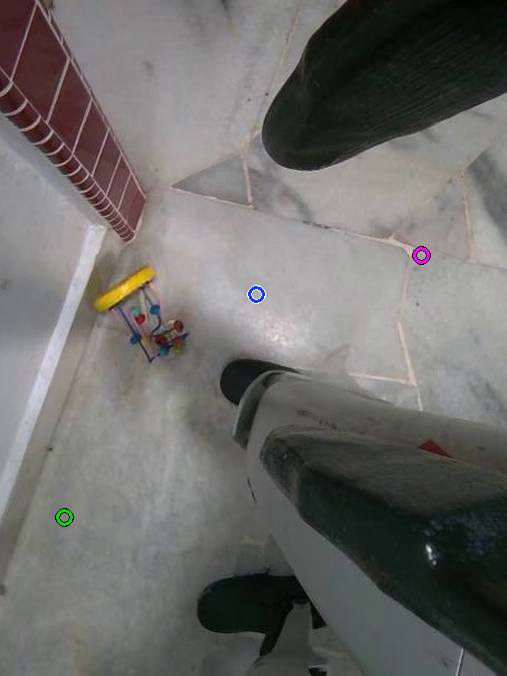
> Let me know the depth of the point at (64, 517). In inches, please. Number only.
24.0
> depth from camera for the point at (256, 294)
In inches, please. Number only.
25.1
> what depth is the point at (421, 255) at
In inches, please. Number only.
26.1
